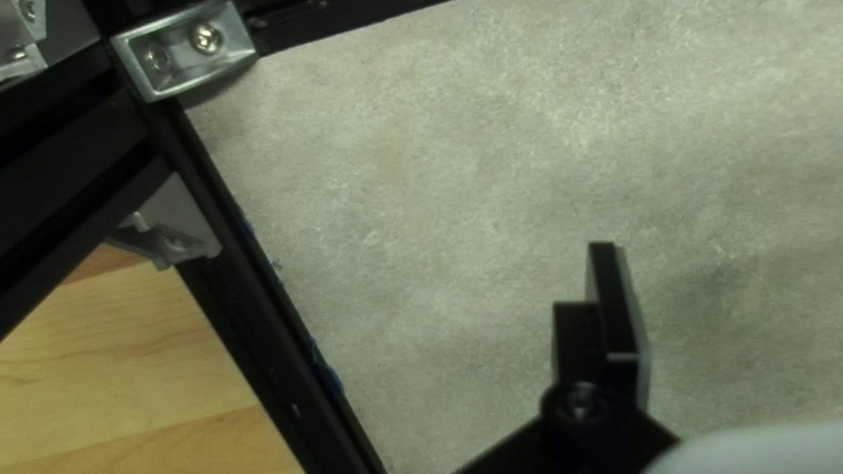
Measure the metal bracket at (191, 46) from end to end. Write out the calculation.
Physical size ~ 3.4 cm
Opposite edges: (128, 71), (244, 26)
Size in the image = sqrt((244 - 128)**2 + (71 - 26)**2) = 124 px
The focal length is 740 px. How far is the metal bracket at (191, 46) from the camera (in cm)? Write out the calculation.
Distance from the camera = focal length * physical size / size in the image = 740 * 3.4 / 124 = 20.3 cm
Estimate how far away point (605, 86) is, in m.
0.229
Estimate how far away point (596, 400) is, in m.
0.107
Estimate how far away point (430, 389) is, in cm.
28.9
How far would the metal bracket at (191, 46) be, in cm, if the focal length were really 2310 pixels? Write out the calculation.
Distance from the camera = focal length * physical size / size in the image = 2310 * 3.4 / 124 = 63.3 cm
